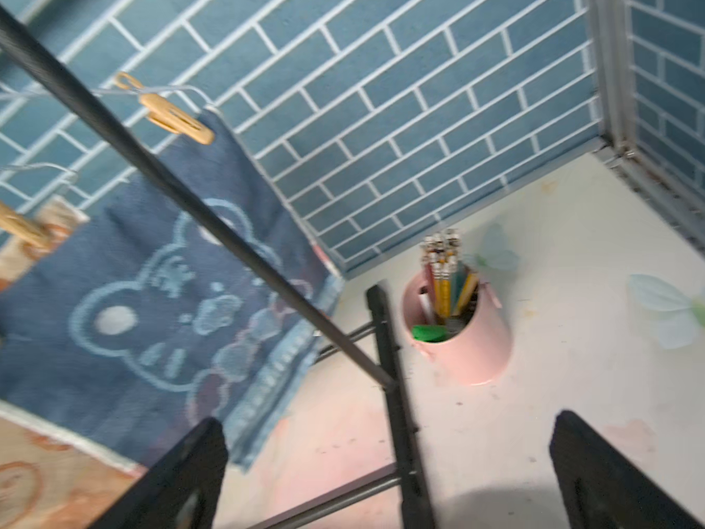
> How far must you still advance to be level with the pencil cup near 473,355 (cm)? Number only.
20.7
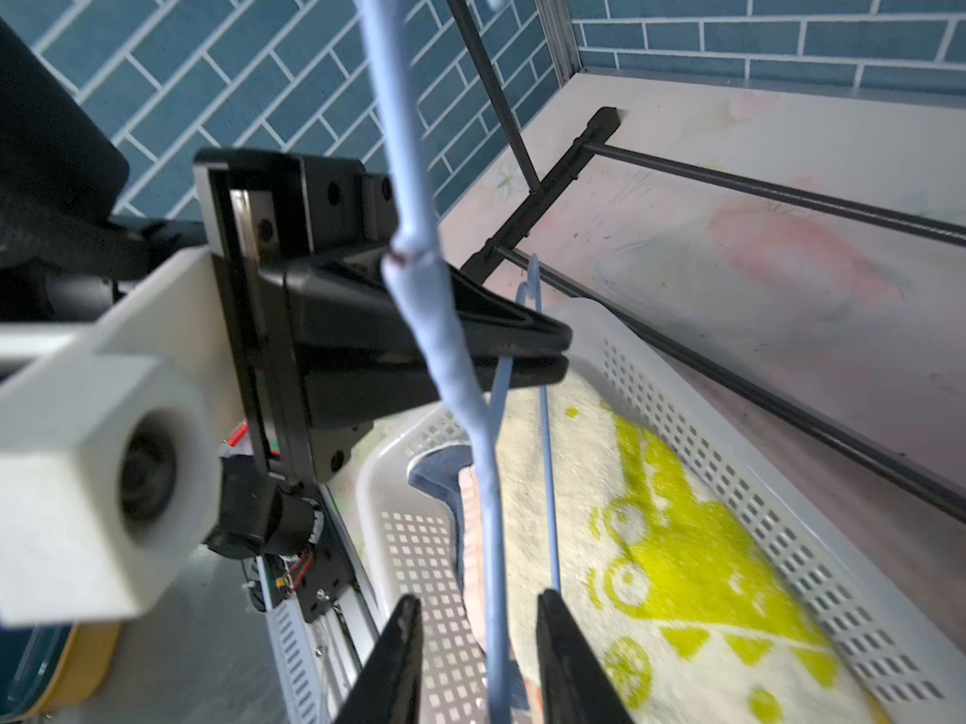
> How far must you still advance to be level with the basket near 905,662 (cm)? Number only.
5.2
